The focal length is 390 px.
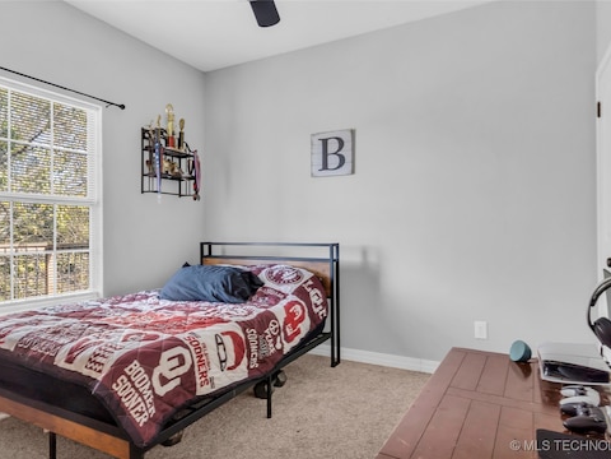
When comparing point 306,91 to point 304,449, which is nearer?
point 304,449

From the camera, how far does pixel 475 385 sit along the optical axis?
1.37m

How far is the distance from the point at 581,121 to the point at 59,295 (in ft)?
12.5

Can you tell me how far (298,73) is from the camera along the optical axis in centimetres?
363

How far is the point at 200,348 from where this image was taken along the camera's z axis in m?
1.80

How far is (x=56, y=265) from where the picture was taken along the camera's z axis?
284 cm

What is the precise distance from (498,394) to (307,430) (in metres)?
1.22

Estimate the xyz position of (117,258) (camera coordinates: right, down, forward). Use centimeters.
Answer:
(-155, 24, 321)

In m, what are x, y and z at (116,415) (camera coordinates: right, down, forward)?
(-0.69, 0.67, 1.41)

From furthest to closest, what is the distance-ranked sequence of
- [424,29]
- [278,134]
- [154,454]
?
[278,134] → [424,29] → [154,454]

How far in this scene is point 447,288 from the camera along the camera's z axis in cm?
304

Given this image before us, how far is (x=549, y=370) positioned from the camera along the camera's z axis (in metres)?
1.44

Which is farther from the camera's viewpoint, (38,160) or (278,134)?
(278,134)

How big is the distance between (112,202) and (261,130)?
59.0 inches

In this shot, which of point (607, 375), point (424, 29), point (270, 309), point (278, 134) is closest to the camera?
point (607, 375)

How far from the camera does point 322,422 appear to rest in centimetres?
227

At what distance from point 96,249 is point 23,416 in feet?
5.17

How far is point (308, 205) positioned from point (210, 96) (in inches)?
64.4

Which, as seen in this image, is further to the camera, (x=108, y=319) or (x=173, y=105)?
(x=173, y=105)

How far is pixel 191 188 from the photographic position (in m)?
3.95

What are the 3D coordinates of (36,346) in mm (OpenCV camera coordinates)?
(-1204, 520, 1736)

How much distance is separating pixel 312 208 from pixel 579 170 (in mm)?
1985

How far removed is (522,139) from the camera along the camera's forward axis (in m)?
2.81
